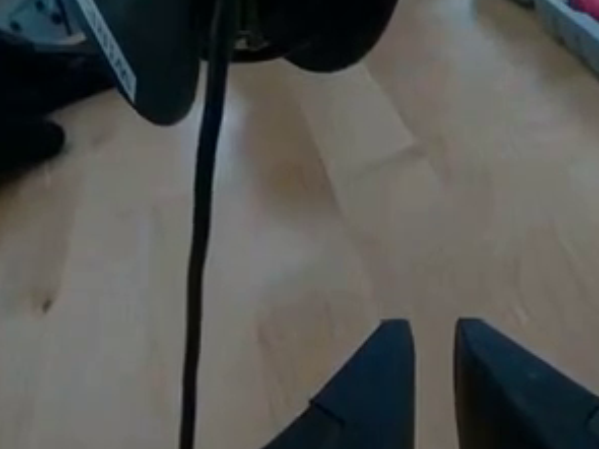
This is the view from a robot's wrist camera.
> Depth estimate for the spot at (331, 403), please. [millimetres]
From the lens, the spot at (331, 403) is about 74 millimetres away.
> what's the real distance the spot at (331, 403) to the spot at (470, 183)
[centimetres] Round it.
The straight-line distance between the spot at (331, 403) and the spot at (470, 183) is 20 centimetres.
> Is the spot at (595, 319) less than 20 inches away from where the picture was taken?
Yes.
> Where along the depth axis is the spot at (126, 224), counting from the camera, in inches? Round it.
The camera is separated from the spot at (126, 224) by 13 inches.
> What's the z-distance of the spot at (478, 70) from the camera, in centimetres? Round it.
From the lens, the spot at (478, 70) is about 34 centimetres away.
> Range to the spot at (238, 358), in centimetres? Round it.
The spot at (238, 358) is at a depth of 23 centimetres.
